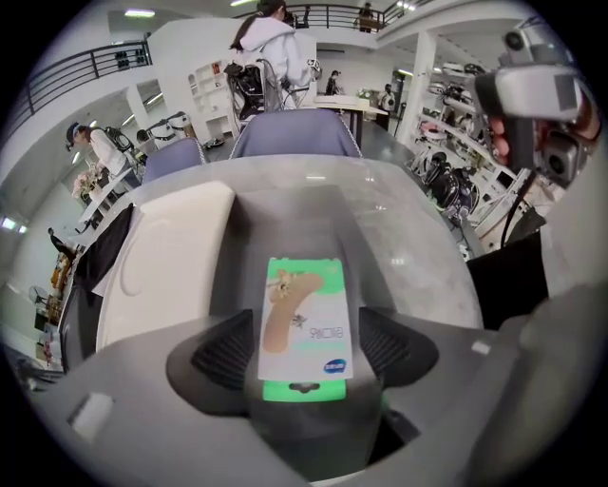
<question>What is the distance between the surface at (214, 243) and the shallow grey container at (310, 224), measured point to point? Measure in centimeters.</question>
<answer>About 11.3 centimeters.</answer>
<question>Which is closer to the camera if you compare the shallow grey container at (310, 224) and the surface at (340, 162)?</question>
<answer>The shallow grey container at (310, 224).</answer>
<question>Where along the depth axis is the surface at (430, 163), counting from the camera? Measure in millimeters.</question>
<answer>About 1321 millimeters.</answer>
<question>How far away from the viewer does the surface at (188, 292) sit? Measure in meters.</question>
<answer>About 0.076 meters.</answer>
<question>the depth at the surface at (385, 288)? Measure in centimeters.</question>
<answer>About 14.1 centimeters.</answer>
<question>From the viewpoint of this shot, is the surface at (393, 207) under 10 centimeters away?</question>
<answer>Nope.</answer>
